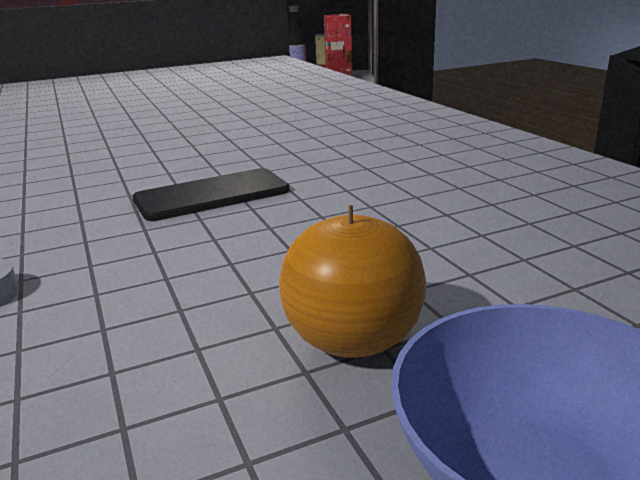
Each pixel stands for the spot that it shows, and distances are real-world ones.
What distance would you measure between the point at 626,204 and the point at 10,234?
0.548 meters

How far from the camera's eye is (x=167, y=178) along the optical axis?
644 millimetres

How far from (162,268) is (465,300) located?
0.739ft

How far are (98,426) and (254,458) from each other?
0.085m

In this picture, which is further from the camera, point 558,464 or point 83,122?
point 83,122

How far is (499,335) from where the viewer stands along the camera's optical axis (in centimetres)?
29.8

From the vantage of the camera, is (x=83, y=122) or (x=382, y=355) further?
(x=83, y=122)

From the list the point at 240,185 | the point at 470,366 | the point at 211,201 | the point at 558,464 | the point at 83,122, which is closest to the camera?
the point at 558,464

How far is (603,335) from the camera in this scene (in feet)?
0.933

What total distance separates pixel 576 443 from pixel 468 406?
4.9 centimetres

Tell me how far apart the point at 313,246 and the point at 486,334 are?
0.325ft

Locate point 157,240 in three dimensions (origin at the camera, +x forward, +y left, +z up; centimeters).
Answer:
(49.8, 13.7, 0.0)

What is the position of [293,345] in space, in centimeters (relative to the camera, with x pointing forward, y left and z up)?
(35.3, 1.6, -6.3)

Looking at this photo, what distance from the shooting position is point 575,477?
252mm

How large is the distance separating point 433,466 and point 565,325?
12.3cm

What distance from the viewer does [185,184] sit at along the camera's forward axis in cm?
59.9

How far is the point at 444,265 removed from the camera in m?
0.437

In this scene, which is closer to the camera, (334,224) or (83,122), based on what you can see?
(334,224)

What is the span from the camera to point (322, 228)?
1.059 ft

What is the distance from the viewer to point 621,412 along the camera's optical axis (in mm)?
272

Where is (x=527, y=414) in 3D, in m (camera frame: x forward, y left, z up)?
(0.286, -0.101, -0.085)

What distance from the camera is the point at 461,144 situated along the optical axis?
71.6cm

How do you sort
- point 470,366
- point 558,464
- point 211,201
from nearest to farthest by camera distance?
point 558,464 → point 470,366 → point 211,201
